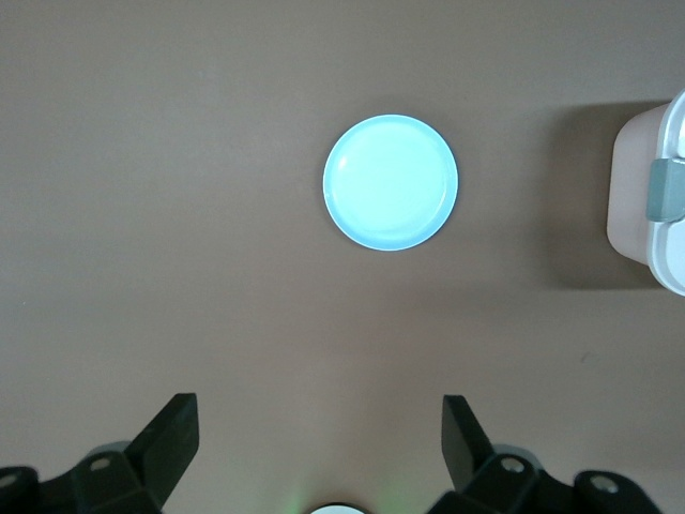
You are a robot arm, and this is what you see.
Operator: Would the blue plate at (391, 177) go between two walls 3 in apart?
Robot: No
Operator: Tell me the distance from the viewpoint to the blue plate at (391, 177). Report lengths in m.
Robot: 0.582 m or so.
